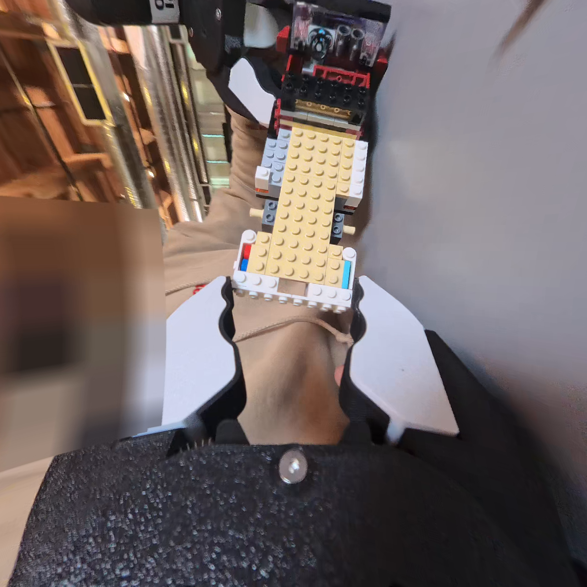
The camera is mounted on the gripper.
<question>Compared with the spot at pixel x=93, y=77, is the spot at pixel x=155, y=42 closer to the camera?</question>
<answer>No.</answer>
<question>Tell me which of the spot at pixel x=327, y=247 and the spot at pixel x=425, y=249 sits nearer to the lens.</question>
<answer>The spot at pixel x=425, y=249.</answer>
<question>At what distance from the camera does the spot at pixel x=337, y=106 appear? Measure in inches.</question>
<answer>5.5 in.</answer>
